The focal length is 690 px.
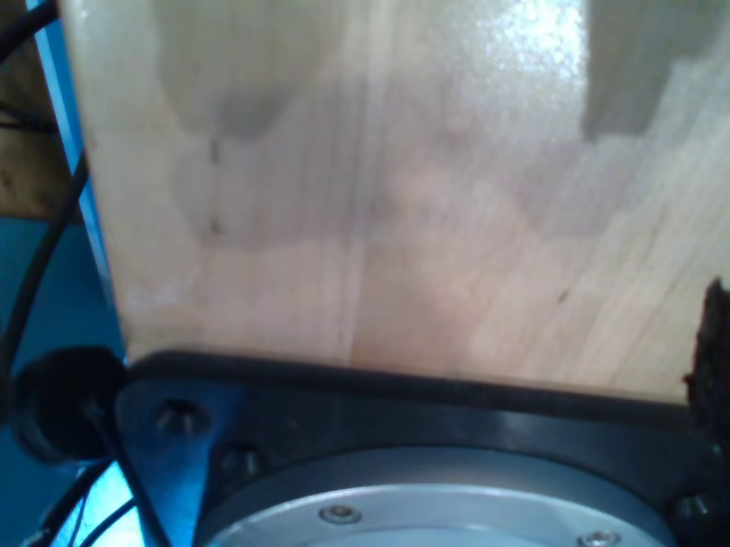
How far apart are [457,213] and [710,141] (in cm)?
3.7

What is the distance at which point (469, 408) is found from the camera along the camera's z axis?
0.136m

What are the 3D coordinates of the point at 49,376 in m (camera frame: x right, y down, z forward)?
(-0.063, 0.020, 0.141)

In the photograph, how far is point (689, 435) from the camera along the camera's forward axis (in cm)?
13.9

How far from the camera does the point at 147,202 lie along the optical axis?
0.362 ft

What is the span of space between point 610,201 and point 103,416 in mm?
106

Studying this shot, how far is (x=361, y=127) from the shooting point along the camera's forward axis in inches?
3.92

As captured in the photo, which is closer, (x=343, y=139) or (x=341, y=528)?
(x=343, y=139)

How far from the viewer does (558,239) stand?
0.112 metres

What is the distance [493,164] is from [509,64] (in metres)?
0.016

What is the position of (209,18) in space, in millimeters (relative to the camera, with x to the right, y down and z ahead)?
(-20, -33, 90)

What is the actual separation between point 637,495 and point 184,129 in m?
0.120

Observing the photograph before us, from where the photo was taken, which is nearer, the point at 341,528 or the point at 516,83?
the point at 516,83

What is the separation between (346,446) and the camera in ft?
0.463

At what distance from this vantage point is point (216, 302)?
0.125m

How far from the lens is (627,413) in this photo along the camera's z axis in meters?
0.138

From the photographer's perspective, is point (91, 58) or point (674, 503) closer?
point (91, 58)

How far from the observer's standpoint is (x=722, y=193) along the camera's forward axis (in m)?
0.105

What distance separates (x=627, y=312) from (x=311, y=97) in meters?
0.068

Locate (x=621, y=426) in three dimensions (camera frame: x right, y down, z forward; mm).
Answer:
(51, 29, 138)

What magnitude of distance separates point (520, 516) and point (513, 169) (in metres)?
0.073
